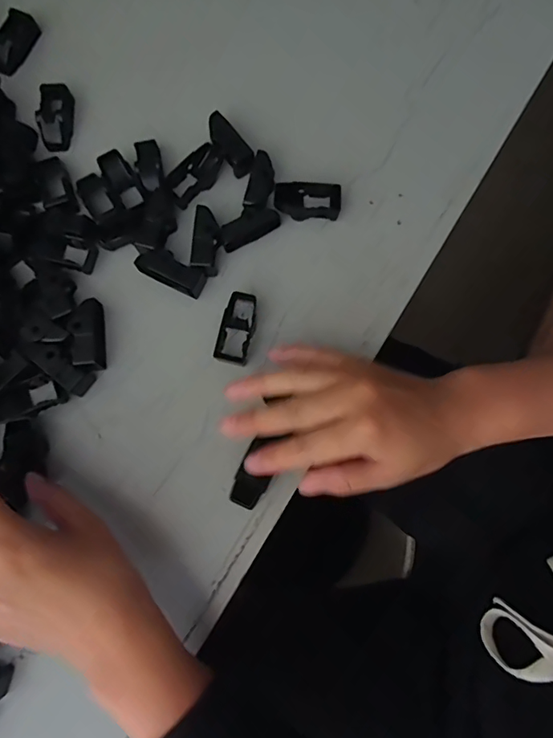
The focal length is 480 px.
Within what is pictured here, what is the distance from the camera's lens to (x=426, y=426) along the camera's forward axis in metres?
0.278

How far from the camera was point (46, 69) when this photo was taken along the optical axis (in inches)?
15.82

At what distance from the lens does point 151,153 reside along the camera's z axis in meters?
0.372

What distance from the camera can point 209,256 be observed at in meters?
0.350

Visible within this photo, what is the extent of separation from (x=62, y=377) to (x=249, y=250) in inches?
6.41

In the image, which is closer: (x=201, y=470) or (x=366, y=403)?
(x=366, y=403)

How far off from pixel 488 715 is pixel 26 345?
1.444 feet

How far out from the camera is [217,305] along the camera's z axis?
14.06 inches

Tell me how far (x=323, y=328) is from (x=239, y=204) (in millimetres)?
114

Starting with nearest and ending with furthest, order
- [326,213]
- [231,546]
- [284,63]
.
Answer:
[231,546] → [326,213] → [284,63]

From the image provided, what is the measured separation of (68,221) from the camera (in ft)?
1.170

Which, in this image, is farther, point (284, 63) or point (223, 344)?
point (284, 63)

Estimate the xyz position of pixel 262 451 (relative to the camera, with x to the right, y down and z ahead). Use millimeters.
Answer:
(-9, 51, 295)

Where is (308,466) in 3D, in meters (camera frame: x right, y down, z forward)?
(0.019, 0.058, 0.283)

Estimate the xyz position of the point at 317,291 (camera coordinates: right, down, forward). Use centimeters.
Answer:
(3.1, -5.8, 35.7)

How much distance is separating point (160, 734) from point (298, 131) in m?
0.412

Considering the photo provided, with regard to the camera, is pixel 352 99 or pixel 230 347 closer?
pixel 230 347

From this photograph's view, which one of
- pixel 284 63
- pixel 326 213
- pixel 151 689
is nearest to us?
pixel 151 689

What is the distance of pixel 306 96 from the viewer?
0.392m

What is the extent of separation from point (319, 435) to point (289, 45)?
1.073 feet

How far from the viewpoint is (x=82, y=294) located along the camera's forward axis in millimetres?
361

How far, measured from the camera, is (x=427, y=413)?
11.24 inches

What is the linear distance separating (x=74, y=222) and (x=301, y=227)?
0.170 m
